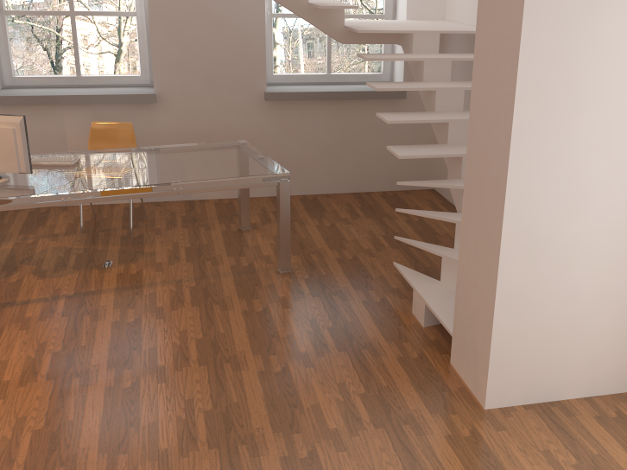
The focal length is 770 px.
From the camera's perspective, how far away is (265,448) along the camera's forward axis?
3.55 m

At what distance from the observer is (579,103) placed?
3389 mm

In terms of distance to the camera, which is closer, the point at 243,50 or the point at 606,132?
the point at 606,132

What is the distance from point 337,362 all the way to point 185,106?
349 centimetres

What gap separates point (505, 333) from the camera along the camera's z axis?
3.72m

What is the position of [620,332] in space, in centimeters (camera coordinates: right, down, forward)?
(159, 50, 386)

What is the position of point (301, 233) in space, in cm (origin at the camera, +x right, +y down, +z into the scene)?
(-9, -1, 639)

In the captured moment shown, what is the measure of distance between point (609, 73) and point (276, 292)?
2690 mm

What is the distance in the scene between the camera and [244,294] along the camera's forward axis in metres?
5.22

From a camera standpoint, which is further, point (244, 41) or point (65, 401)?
point (244, 41)

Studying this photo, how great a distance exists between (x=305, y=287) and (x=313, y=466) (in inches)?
79.9

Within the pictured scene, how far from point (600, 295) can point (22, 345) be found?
3232mm

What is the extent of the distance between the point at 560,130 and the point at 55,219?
4.67 metres

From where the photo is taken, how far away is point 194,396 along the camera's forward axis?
157 inches

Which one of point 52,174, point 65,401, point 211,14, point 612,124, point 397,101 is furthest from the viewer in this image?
point 397,101

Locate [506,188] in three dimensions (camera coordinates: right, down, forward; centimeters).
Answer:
(88, -21, 346)

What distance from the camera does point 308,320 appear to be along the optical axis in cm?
483

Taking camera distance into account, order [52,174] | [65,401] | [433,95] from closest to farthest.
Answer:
1. [65,401]
2. [52,174]
3. [433,95]

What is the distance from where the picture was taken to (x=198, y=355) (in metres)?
4.41

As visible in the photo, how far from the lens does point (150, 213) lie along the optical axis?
271 inches

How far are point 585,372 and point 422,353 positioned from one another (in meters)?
0.94

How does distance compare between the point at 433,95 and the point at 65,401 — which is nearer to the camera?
the point at 65,401

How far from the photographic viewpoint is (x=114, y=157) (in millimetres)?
5684
